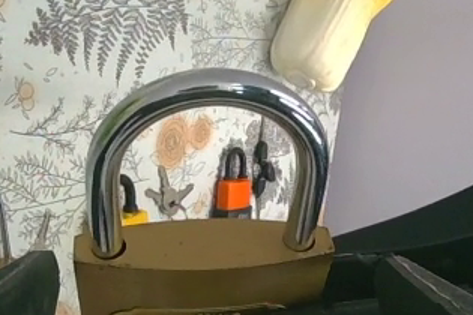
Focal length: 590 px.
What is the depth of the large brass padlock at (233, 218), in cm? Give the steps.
Real span ≈ 5.5 cm
Opposite edges: (87, 225), (318, 214)
Apparent span = √((318 - 87)² + (225 - 214)²) = 231 px
Distance from the camera = focal length · real span / apparent span = 590 · 5.5 / 231 = 14.0 cm
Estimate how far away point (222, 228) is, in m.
0.154
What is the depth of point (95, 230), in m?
0.140
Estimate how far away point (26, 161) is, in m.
0.349
